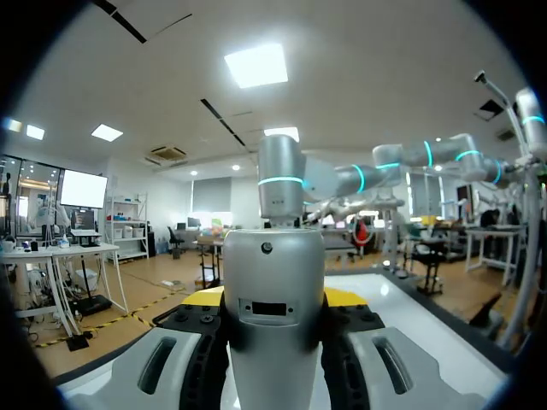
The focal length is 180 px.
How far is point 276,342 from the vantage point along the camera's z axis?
67 millimetres

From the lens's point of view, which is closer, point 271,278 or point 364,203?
point 271,278

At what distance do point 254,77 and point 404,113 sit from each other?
7.826 ft

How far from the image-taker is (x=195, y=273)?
3.037 metres

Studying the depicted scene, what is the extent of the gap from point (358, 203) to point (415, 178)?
3.686 meters

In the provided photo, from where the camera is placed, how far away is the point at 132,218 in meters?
3.590

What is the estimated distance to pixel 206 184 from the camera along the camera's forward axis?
5.311m

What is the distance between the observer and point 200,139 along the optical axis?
3197 millimetres

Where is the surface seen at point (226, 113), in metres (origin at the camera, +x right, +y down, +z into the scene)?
(-0.780, -1.511, 2.415)

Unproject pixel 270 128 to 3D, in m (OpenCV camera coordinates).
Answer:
(-0.130, -1.494, 3.024)

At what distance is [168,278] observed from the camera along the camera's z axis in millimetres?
2552

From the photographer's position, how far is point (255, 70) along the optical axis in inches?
58.65

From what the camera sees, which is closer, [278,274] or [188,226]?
[278,274]

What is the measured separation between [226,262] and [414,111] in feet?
10.974

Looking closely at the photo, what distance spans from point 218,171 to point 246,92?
3238 millimetres

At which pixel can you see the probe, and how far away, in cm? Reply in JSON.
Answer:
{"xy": [273, 257], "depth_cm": 7.1}

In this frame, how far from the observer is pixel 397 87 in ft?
5.144

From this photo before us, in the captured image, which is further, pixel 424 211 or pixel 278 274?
pixel 424 211
